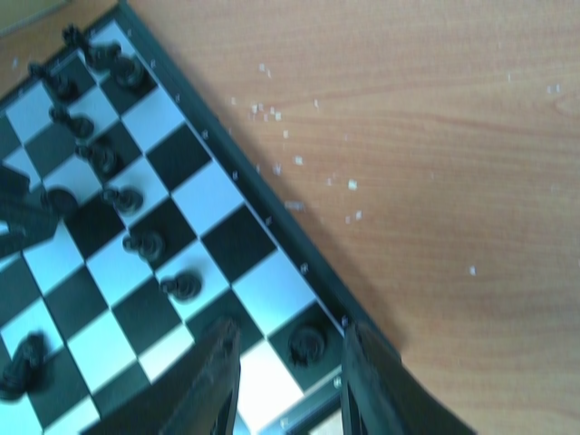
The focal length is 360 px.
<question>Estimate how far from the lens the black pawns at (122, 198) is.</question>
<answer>About 191 mm</answer>
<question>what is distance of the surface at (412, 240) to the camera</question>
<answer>About 187 mm</answer>
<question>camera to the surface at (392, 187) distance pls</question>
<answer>About 195 mm</answer>
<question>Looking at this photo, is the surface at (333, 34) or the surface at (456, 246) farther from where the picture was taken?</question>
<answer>The surface at (333, 34)</answer>
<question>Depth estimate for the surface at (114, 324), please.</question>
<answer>About 191 mm</answer>
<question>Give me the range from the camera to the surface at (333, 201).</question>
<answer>About 199 mm</answer>
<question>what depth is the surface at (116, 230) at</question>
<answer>About 202 mm</answer>
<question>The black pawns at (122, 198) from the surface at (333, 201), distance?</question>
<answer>About 115 mm</answer>
